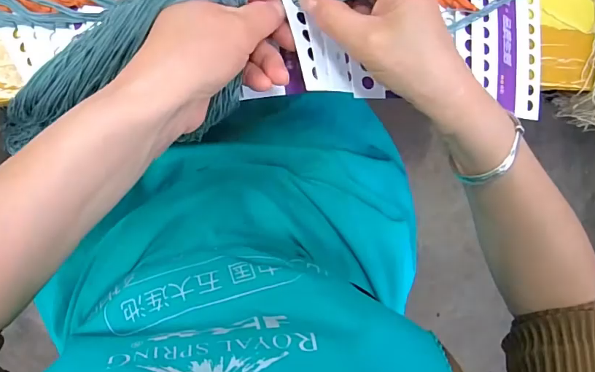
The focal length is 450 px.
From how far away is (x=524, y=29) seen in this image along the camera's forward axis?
343 mm

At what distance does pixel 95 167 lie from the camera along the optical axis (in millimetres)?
215

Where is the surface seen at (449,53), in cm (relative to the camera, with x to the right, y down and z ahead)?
(9.7, -7.9, 26.0)

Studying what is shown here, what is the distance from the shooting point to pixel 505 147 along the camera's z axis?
0.28 m

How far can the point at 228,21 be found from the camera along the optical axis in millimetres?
239

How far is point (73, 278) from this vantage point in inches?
16.03

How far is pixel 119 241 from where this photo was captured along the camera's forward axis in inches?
15.63

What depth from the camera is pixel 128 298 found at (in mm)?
278

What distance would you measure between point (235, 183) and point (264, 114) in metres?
0.10

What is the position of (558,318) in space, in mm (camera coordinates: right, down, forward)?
(201, 96, 286)

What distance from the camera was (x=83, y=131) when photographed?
0.21 metres

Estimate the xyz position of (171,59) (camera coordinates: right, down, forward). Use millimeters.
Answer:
(-65, -67, 222)

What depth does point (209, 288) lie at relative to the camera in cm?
27.7

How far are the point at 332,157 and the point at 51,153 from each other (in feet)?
0.98
